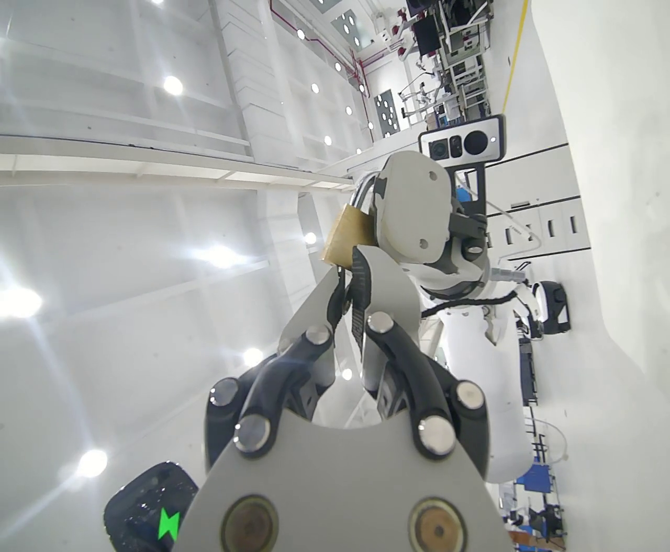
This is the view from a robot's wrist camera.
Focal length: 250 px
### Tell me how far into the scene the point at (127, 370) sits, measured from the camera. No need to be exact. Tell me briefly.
The point at (127, 370) sits about 7 feet away.

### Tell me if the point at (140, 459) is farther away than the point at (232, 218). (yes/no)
no

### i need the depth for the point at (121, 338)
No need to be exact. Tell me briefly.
Roughly 7 feet.

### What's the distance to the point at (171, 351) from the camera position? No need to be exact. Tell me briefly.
About 9 feet.

